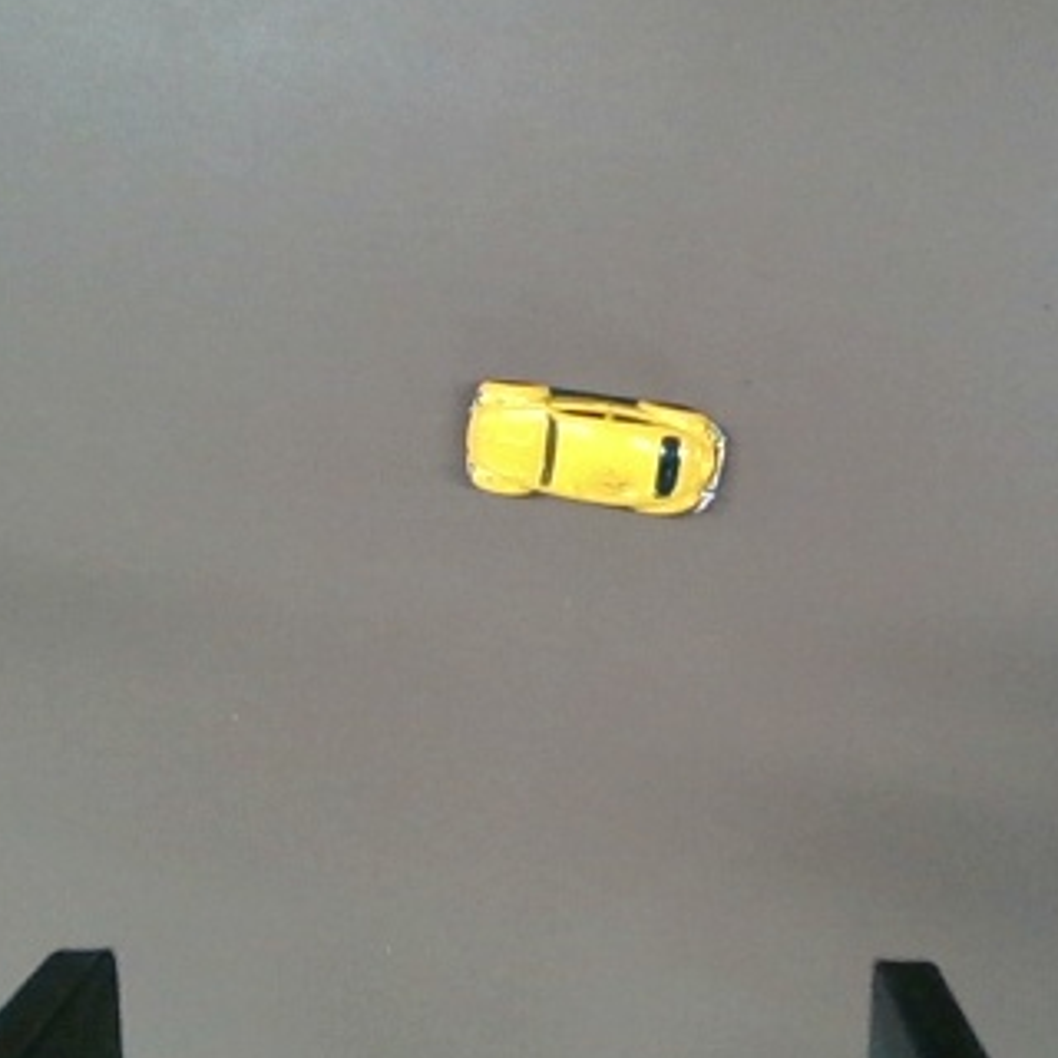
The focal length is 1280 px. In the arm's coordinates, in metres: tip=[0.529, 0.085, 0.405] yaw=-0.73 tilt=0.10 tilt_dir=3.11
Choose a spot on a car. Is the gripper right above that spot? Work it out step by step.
Car: at (600, 447)
Spot straight below the gripper: (626, 500)
Gap right in the image: about -0.009 m
Gap up in the image: about 0.022 m
Image right, in the arm's axes = (cos(yaw), sin(yaw)) = (cos(-0.73), sin(-0.73)) = (0.745, -0.667)
Image up, in the arm's axes = (-sin(yaw), cos(yaw)) = (0.667, 0.745)
Move = gap right * image right + gap up * image up = -0.009 * (0.745, -0.667) + 0.022 * (0.667, 0.745) = (0.008, 0.022) m
New position = tip + move = (0.529, 0.085) + (0.008, 0.022) = (0.537, 0.107) m
Length of the move = sqrt(0.008^2 + 0.022^2) = 0.023 m
Lined up (within 0.02 m)? 0.023 >= 0.02, so no
